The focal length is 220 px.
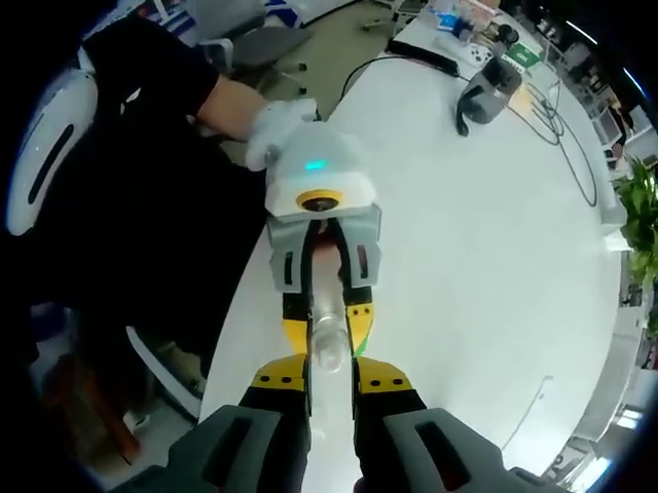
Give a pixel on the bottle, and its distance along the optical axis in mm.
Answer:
(329, 344), 142 mm

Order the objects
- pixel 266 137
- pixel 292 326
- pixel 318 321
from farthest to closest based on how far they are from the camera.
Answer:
pixel 318 321, pixel 292 326, pixel 266 137

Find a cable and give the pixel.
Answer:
(560, 130)

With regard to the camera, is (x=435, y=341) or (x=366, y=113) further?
(x=366, y=113)

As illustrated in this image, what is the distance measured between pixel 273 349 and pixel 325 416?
0.372ft

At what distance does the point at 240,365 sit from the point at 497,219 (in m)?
0.406

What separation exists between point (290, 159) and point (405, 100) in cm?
29.9

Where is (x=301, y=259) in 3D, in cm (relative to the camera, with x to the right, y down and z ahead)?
(-2.9, 0.5, 17.5)

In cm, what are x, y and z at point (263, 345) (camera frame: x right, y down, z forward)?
(-8.6, 10.7, 22.7)

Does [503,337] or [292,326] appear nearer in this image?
[292,326]

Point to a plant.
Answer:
(643, 216)

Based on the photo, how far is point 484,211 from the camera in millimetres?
261

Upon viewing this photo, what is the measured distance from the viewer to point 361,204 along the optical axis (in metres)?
0.145

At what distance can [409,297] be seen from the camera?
24.4 cm

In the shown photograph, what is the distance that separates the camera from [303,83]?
1.180 meters

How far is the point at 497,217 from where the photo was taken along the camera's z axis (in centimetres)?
26.2

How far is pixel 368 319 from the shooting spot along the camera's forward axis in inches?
6.70

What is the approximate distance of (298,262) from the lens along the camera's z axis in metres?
0.174

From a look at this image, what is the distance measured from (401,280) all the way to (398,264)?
0.020 meters

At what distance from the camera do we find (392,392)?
0.231 feet
